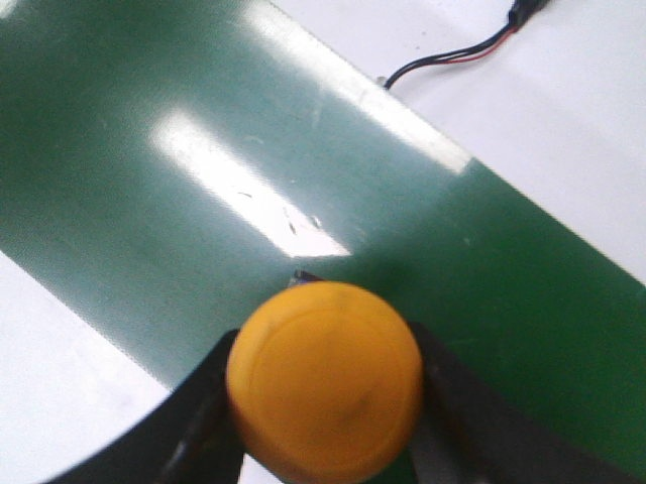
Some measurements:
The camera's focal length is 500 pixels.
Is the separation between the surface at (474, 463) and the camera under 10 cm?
yes
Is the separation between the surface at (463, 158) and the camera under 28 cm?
yes
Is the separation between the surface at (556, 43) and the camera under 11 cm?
no
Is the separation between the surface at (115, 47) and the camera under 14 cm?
no
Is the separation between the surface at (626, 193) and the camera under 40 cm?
yes
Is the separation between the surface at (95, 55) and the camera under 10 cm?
no
